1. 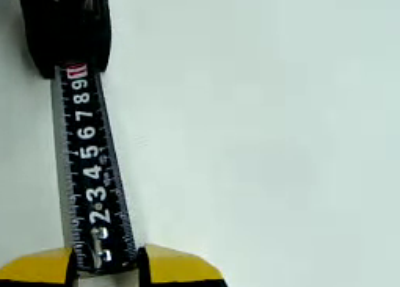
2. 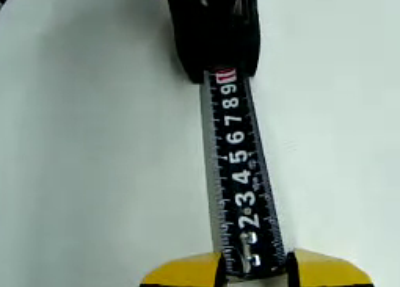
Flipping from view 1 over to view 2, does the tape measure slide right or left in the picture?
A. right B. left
A. right
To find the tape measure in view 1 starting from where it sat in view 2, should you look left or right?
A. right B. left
B. left
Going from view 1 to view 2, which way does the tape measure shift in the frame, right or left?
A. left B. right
B. right
